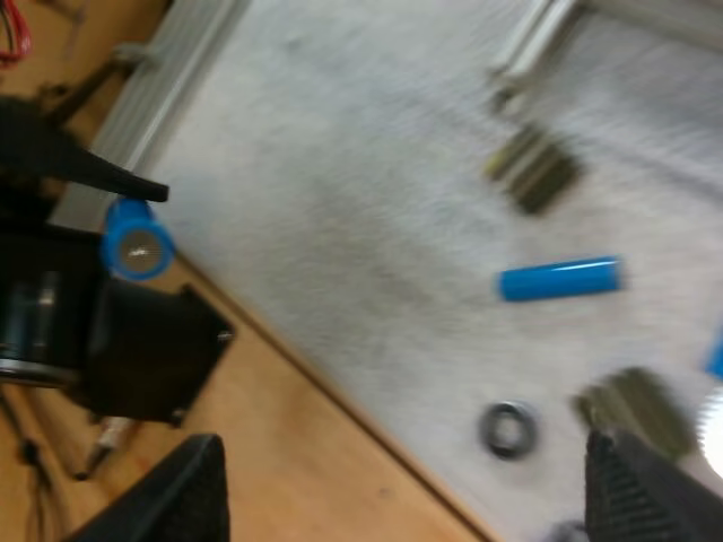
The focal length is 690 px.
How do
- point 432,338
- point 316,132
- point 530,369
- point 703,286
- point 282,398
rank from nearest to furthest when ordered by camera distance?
point 703,286 → point 530,369 → point 432,338 → point 282,398 → point 316,132

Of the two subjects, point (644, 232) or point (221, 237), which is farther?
point (221, 237)

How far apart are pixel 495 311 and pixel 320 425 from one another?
140mm

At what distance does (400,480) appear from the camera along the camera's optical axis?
1.332 ft

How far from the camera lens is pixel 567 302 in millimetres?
380

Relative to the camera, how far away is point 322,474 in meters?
0.439

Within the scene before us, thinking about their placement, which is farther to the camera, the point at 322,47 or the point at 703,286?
the point at 322,47

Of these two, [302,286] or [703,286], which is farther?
[302,286]

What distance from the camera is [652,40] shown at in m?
0.399

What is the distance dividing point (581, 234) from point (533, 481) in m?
0.138

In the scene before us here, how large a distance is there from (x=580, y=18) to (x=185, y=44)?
38.7cm

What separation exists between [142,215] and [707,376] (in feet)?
0.871

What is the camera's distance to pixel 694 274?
34.8 centimetres

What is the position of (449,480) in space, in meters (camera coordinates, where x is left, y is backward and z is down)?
(-0.045, -0.389, 0.112)

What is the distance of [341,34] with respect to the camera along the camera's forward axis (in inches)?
21.61

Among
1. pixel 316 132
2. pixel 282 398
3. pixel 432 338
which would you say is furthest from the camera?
pixel 316 132

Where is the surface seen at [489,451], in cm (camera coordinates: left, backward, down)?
(-6.6, -37.9, 9.3)

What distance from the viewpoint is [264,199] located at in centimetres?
54.7

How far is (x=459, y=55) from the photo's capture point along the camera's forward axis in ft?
1.560

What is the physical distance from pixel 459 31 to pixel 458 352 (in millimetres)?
229

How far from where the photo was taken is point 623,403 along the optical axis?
0.317 m

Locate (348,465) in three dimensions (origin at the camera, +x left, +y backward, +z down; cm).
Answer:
(1.3, -43.0, 11.5)

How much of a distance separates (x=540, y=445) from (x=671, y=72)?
0.219m
